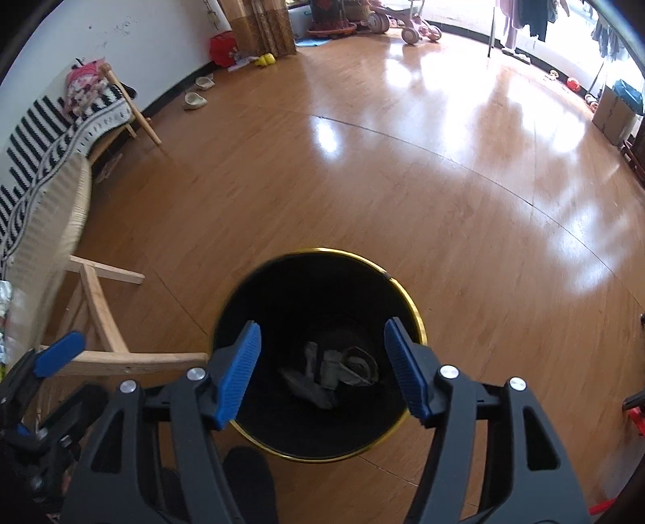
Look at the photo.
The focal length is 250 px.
(1) Depth of pixel x=473, y=98 from the viewer? [inches]
Solution: 31
(2) What's the range from the camera to pixel x=326, y=299? [inches]
Solution: 15
(3) At what distance from the camera does pixel x=291, y=151 appear? [inches]
Solution: 30
(4) Say the depth of pixel x=156, y=343. [inches]
Solution: 22
(5) What's the camera's distance to pixel x=295, y=121? [inches]
Solution: 33
